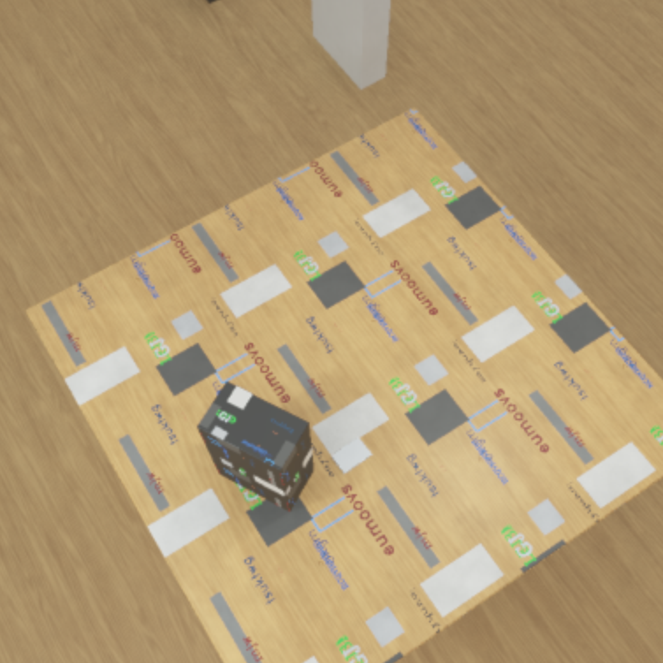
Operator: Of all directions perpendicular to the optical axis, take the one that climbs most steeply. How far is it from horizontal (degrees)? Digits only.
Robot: 29
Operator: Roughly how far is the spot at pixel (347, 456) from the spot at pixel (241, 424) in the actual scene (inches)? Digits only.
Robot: 10.2
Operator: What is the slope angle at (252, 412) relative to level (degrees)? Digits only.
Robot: 0
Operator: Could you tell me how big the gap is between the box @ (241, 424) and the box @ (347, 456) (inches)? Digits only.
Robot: 1.5
